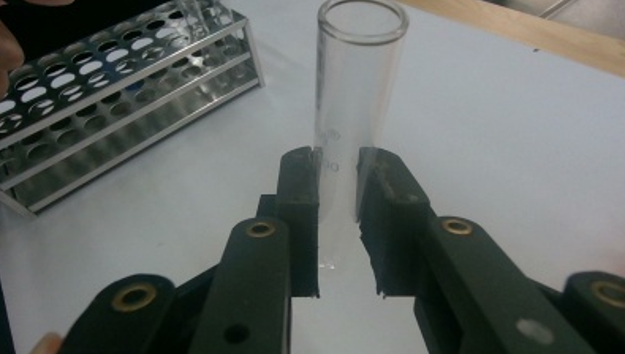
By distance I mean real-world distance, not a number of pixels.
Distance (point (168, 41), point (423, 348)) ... 303 mm.
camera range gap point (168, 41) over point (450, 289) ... 234 mm.
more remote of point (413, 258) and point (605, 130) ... Point (605, 130).
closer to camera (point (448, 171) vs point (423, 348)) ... Point (423, 348).
